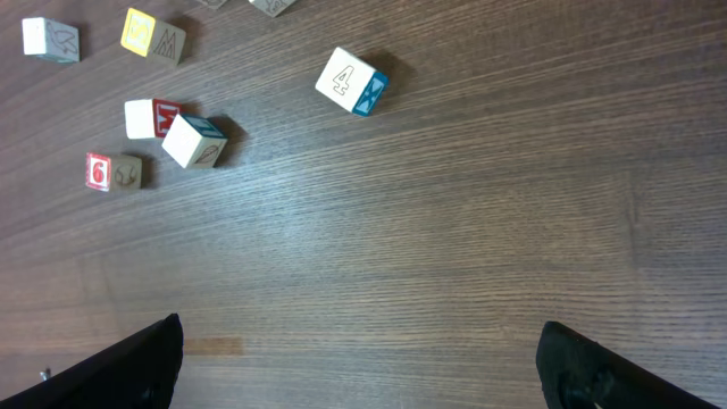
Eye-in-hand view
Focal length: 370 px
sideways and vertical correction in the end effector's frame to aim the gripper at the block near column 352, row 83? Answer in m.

Move the gripper 0.006 meters left and 0.044 meters up.

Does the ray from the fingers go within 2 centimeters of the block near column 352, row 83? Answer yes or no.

no

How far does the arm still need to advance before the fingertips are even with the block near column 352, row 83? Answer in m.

Still 0.166 meters.

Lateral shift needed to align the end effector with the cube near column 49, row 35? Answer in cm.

Roughly 27.6 centimeters left.

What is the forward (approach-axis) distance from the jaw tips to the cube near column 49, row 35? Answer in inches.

Approximately 11.0 inches.

